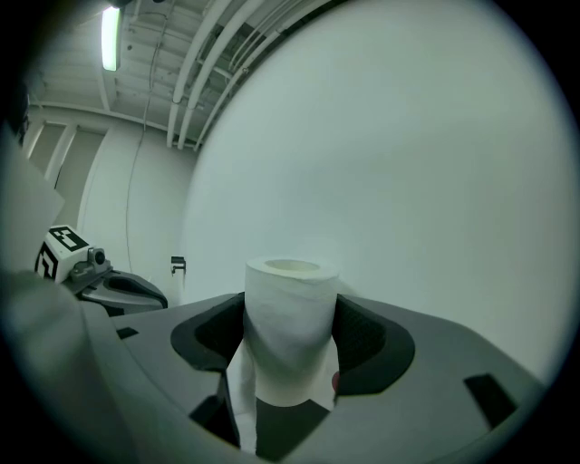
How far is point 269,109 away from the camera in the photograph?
0.27 meters

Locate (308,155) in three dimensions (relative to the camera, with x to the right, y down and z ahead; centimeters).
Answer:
(2.4, -9.4, 16.1)

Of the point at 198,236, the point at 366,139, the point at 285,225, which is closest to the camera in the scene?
the point at 366,139

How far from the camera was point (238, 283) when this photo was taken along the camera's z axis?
0.773ft

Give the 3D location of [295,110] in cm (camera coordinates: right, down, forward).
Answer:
(1.0, -21.0, 19.6)

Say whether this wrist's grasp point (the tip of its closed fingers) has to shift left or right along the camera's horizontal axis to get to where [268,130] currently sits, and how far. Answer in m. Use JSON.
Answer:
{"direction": "left", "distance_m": 0.037}

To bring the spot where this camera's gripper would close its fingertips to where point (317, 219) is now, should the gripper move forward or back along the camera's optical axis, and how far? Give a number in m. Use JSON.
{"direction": "forward", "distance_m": 0.033}

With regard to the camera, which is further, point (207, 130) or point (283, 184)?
point (207, 130)

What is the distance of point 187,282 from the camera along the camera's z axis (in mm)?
737

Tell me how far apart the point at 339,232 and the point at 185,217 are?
165.8 centimetres

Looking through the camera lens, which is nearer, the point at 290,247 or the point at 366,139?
the point at 366,139

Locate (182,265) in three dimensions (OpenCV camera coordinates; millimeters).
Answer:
(-796, 270, 843)

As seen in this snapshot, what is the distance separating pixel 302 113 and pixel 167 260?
2105 millimetres

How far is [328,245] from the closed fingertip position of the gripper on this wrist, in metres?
0.06

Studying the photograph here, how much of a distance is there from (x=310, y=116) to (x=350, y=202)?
0.507 ft

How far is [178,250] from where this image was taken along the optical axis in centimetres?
151.8

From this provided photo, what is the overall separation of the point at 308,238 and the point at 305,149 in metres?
0.12

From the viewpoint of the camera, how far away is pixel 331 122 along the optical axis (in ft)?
0.47

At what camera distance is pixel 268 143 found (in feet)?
0.78

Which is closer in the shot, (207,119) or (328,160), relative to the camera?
(328,160)

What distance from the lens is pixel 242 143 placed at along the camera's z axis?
34.4cm

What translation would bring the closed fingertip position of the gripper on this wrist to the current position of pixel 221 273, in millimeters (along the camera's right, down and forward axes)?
(-158, 54, 194)

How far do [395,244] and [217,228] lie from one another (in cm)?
39.7

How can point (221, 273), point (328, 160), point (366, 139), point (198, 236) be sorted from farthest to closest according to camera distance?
1. point (198, 236)
2. point (221, 273)
3. point (328, 160)
4. point (366, 139)

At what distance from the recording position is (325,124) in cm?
14.7

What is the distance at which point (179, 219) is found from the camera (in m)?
1.58
